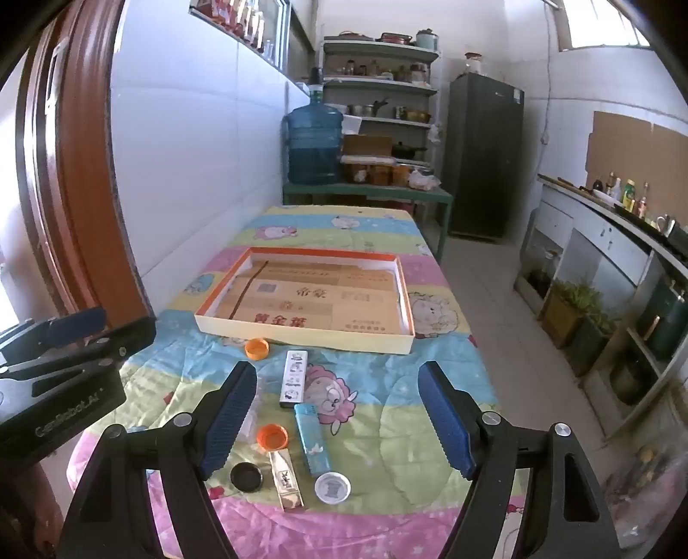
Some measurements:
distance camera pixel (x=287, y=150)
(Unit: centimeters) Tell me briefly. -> Pixel (x=287, y=150) appears at a camera distance of 113.1 centimeters.
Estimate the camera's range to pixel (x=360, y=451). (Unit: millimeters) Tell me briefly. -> Relative to the camera, pixel (x=360, y=451) sits at a depth of 223 millimeters.
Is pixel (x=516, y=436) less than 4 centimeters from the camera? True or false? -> false
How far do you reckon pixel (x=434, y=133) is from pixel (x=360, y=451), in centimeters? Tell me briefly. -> Going straight from pixel (x=434, y=133) to pixel (x=360, y=451) covers 229.2 centimeters.
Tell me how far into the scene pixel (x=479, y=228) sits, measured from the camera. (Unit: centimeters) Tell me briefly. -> The range from the camera to pixel (x=479, y=228) is 207.5 centimeters.
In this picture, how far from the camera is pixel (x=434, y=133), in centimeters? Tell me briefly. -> The camera sees pixel (x=434, y=133) at a depth of 180.1 centimeters.
